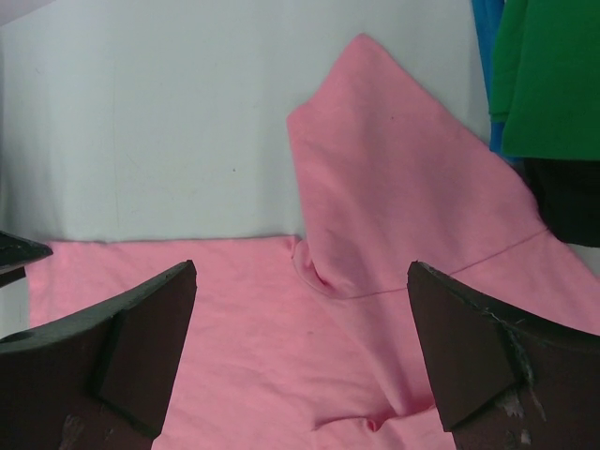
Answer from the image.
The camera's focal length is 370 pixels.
Question: Camera-to-raised sleeve near (394, 187) range?
(A) 85.4 centimeters
(B) 156.1 centimeters
(C) 46.7 centimeters
(D) 25.5 centimeters
Answer: (D) 25.5 centimeters

Question: Distance of the point at (436, 278) from the lens?
(A) 24.9 centimeters
(B) 11.9 centimeters
(C) 51.9 centimeters
Answer: (B) 11.9 centimeters

Question: State how much farther from the camera the point at (179, 106) is than the point at (520, 278).
(A) 12.8 centimeters
(B) 6.7 centimeters
Answer: (A) 12.8 centimeters

Question: Distance of the raised sleeve near (394, 187) relative to the point at (31, 352)?
(A) 10.7 centimeters
(B) 48.6 centimeters
(C) 22.8 centimeters
(D) 103.8 centimeters
Answer: (C) 22.8 centimeters

Question: how far away is the point at (510, 346) from the camera in this shot
(A) 4.0 centimeters
(B) 14.5 centimeters
(C) 7.6 centimeters
Answer: (C) 7.6 centimeters

